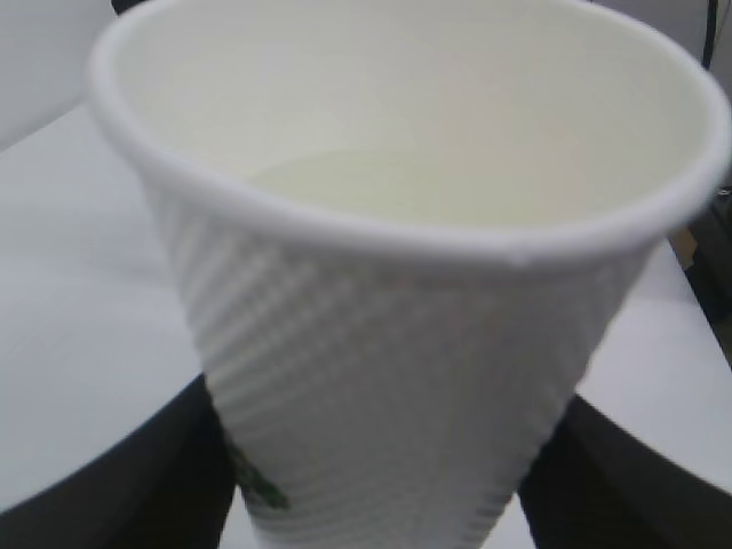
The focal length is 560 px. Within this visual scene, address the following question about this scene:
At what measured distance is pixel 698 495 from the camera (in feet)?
0.234

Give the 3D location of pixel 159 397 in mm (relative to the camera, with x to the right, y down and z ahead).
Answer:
(-105, 72, 289)

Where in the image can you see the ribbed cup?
[402, 342]

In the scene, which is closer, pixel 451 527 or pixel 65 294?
pixel 451 527

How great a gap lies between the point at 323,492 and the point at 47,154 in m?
0.539

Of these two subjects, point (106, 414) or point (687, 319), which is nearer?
point (106, 414)

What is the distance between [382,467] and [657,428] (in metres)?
0.251

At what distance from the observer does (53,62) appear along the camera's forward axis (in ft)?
1.858

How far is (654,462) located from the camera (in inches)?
3.16

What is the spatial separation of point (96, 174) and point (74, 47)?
0.184 metres

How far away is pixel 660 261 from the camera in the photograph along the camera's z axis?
1.276ft

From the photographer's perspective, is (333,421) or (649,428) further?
(649,428)

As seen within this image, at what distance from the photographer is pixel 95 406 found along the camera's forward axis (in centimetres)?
28.4

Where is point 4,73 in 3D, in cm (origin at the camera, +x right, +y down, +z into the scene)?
(-33.4, -16.8, 52.3)

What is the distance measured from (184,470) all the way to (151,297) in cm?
28.6

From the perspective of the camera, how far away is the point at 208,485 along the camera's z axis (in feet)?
0.323

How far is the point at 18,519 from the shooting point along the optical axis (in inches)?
2.61

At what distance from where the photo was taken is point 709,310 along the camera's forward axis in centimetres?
35.8
